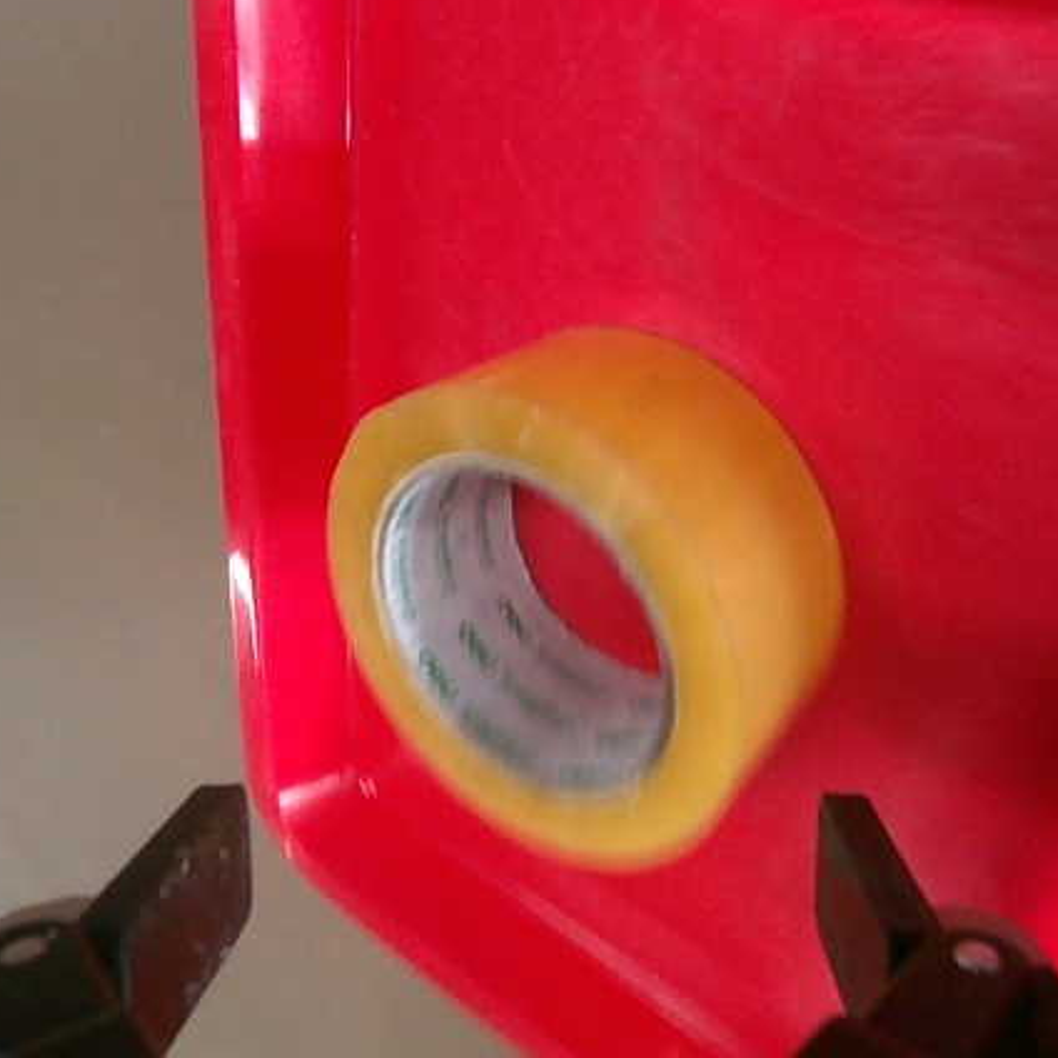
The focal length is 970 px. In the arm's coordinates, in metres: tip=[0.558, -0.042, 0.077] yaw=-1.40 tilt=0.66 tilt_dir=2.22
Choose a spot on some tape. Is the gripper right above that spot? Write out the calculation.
Tape: pixel (650, 585)
Spot straight below the gripper: (649, 706)
Gap right in the picture: about 0.002 m
Gap up in the picture: about 0.030 m
Picture right, in the arm's axes = (cos(yaw), sin(yaw)) = (cos(-1.40), sin(-1.40)) = (0.170, -0.985)
Picture up, in the arm's axes = (-sin(yaw), cos(yaw)) = (0.985, 0.170)
Move = gap right * picture right + gap up * picture up = 0.002 * (0.170, -0.985) + 0.030 * (0.985, 0.170) = (0.030, 0.003) m
New position = tip + move = (0.558, -0.042) + (0.030, 0.003) = (0.588, -0.039) m
Distance to move = sqrt(0.030^2 + 0.003^2) = 0.030 m
Lined up (within 0.02 m)? 0.030 >= 0.02, so no
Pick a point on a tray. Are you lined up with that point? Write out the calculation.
Tray: pixel (999, 238)
Spot straight below the gripper: (649, 706)
Gap right in the picture: about 0.044 m
Gap up in the picture: about 0.090 m
Picture right, in the arm's axes = (cos(yaw), sin(yaw)) = (cos(-1.40), sin(-1.40)) = (0.170, -0.985)
Picture up, in the arm's axes = (-sin(yaw), cos(yaw)) = (0.985, 0.170)
Move = gap right * picture right + gap up * picture up = 0.044 * (0.170, -0.985) + 0.090 * (0.985, 0.170) = (0.096, -0.028) m
New position = tip + move = (0.558, -0.042) + (0.096, -0.028) = (0.654, -0.070) m
Distance to move = sqrt(0.096^2 + (-0.028)^2) = 0.100 m
Lined up (within 0.02 m)? 0.100 >= 0.02, so no
